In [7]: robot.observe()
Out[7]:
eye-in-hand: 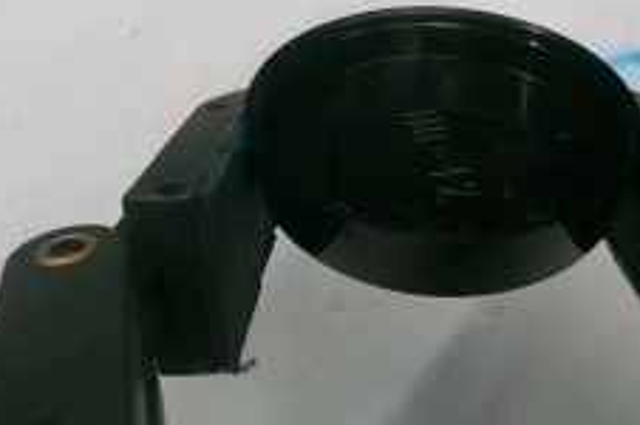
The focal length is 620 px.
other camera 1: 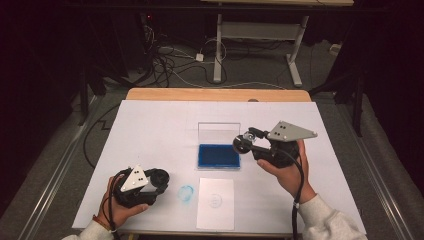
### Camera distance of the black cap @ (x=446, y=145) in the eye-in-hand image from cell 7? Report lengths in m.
approx. 0.095 metres

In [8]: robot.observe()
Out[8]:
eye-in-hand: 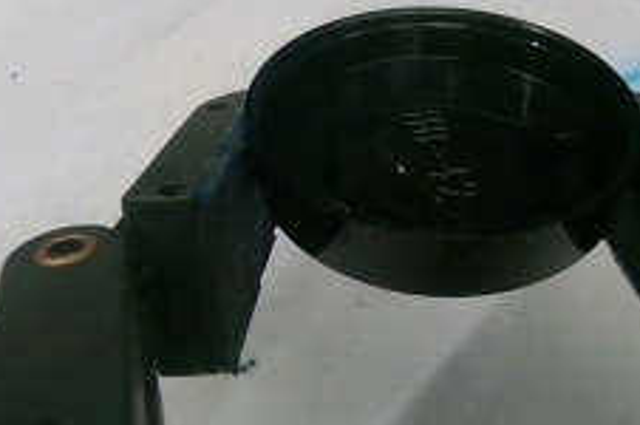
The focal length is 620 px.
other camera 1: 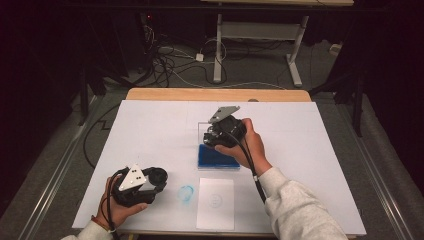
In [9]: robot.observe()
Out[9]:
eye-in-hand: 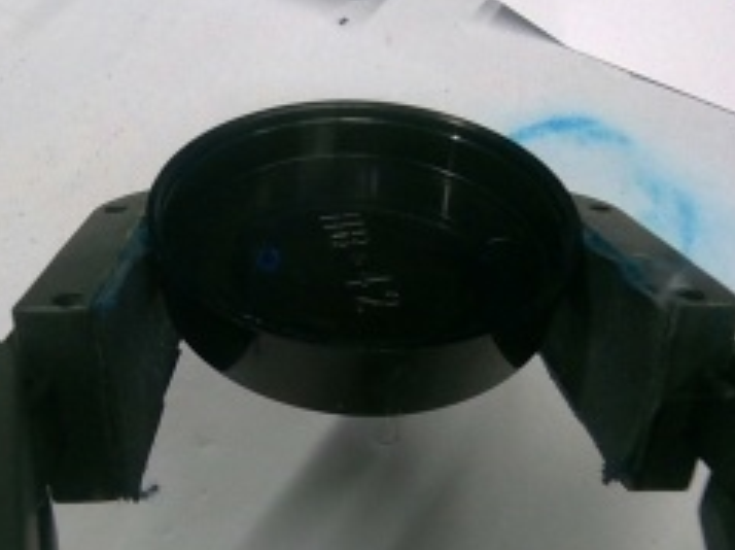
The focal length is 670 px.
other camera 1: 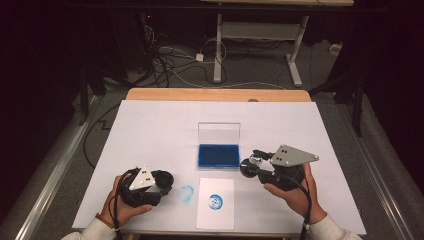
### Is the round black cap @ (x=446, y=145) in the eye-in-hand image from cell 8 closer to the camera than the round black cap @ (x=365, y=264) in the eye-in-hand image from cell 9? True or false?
false

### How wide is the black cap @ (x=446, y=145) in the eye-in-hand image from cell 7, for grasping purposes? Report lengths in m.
approx. 0.053 metres

